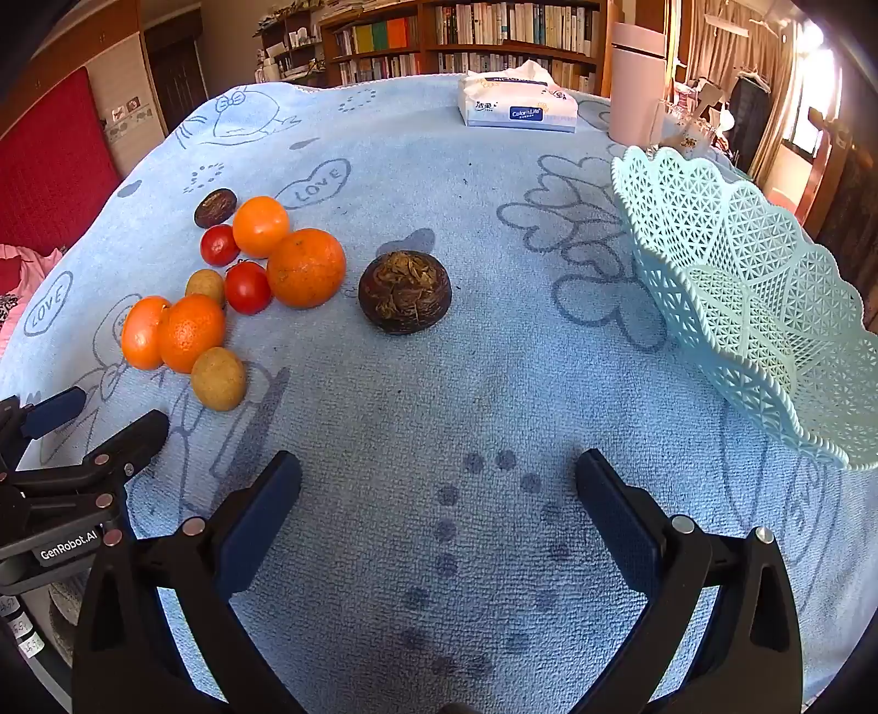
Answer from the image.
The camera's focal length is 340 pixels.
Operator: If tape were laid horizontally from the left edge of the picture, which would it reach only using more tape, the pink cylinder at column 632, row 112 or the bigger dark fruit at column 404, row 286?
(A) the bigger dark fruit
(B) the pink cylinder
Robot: B
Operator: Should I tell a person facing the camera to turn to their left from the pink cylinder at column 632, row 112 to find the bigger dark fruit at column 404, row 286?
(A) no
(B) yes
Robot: A
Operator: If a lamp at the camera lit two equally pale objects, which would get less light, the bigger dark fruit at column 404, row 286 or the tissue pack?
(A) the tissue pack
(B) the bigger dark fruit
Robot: A
